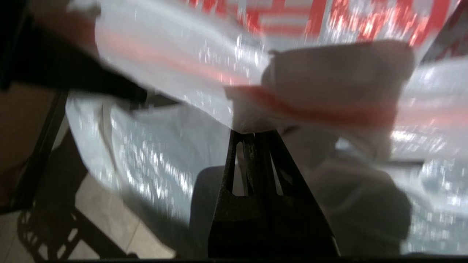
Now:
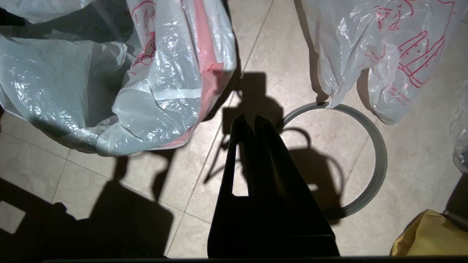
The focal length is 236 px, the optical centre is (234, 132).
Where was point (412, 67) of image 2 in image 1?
out of view
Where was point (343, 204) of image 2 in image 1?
out of view
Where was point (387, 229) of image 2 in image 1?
out of view
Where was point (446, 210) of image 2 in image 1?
out of view
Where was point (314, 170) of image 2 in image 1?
out of view
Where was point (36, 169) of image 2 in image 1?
[116, 210]
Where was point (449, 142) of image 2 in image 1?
out of view
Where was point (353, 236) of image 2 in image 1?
out of view
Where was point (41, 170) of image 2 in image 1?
[121, 212]
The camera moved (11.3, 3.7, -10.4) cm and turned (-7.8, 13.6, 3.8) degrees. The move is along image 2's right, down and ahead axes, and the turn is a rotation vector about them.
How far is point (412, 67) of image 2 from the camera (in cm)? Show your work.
Same point in image 1: out of view, so can't triangulate
Depth: about 39.7 cm
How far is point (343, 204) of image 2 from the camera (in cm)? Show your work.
Same point in image 1: out of view, so can't triangulate
Depth: about 51.7 cm
